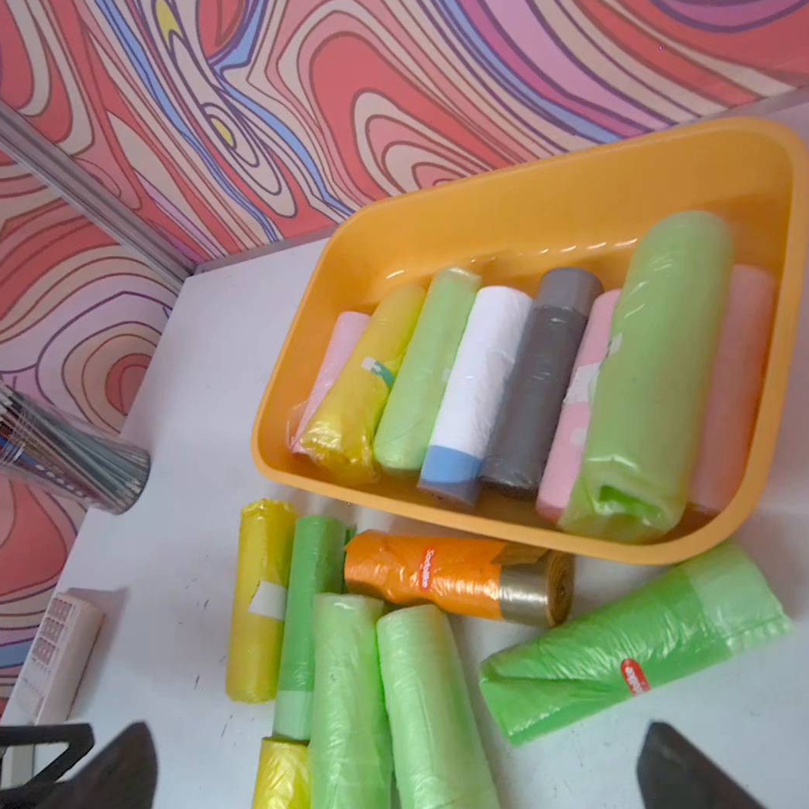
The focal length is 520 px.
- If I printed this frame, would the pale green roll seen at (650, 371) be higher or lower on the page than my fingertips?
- higher
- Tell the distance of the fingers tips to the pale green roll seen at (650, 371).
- about 21.5 centimetres
